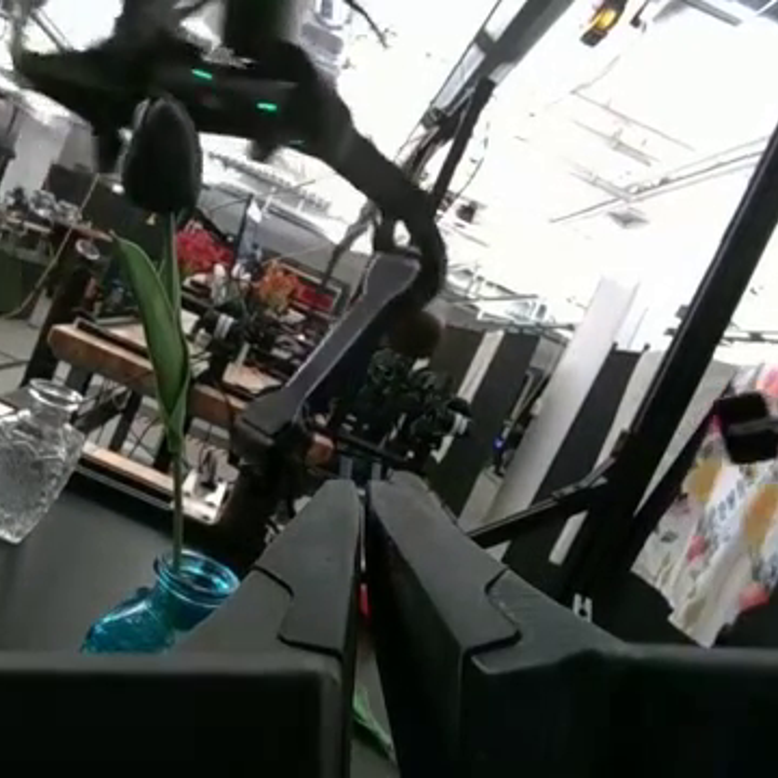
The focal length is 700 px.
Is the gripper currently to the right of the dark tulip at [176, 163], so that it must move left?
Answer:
Yes.
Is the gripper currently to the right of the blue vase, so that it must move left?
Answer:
Yes.
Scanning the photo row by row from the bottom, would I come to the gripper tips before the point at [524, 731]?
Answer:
No.
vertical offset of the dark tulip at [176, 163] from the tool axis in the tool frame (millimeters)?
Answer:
Up by 46 mm.
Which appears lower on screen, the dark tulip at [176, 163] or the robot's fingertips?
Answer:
The robot's fingertips.
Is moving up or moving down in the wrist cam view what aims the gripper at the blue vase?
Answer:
Down.
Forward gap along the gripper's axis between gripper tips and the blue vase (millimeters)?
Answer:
189 mm.
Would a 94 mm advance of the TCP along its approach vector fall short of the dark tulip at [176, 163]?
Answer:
Yes.
